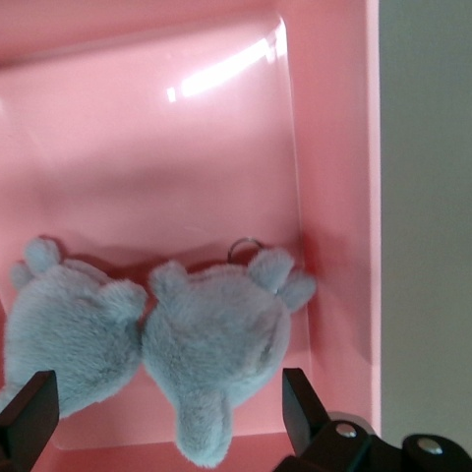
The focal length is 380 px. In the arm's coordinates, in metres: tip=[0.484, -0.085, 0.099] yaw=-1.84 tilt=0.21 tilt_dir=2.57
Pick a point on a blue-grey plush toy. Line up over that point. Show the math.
Blue-grey plush toy: at (217, 328)
Where the gripper would land: (180, 315)
Error right in the picture ≈ 0.021 m
Error up in the picture ≈ -0.004 m
Picture right, in the arm's axes = (cos(yaw), sin(yaw)) = (cos(-1.84), sin(-1.84)) = (-0.266, -0.964)
Picture up, in the arm's axes = (-sin(yaw), cos(yaw)) = (0.964, -0.266)
Move = error right × picture right + error up × picture up = 0.021 × (-0.266, -0.964) + (-0.004) × (0.964, -0.266) = (-0.009, -0.019) m
Target = tip + move = (0.484, -0.085) + (-0.009, -0.019) = (0.475, -0.104) m
Distance to move = √((-0.009)² + (-0.019)²) = 0.021 m
Lined up before moving (within 0.02 m)? 0.021 ≥ 0.02, so no
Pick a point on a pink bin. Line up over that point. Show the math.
Pink bin: at (146, 133)
Where the gripper would land: (180, 315)
Error right in the picture ≈ -0.023 m
Error up in the picture ≈ 0.096 m
Picture right, in the arm's axes = (cos(yaw), sin(yaw)) = (cos(-1.84), sin(-1.84)) = (-0.266, -0.964)
Picture up, in the arm's axes = (-sin(yaw), cos(yaw)) = (0.964, -0.266)
Move = error right × picture right + error up × picture up = -0.023 × (-0.266, -0.964) + 0.096 × (0.964, -0.266) = (0.099, -0.003) m
Target = tip + move = (0.484, -0.085) + (0.099, -0.003) = (0.583, -0.088) m
Distance to move = √(0.099² + (-0.003)²) = 0.099 m
Lined up before moving (within 0.02 m)? 0.099 ≥ 0.02, so no
